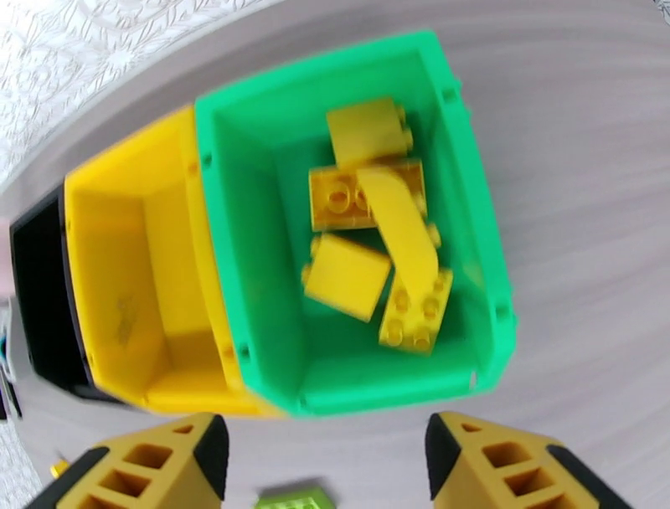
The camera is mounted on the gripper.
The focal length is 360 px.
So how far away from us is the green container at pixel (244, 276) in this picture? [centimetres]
Roughly 15.5 cm.

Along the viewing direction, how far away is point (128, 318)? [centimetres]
I'd estimate 21.6 cm.

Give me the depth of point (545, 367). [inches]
Looks like 7.4 in.

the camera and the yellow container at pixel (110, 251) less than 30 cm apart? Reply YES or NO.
YES

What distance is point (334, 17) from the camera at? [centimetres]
It's about 21.4 cm away.

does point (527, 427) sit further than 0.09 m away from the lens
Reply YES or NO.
YES

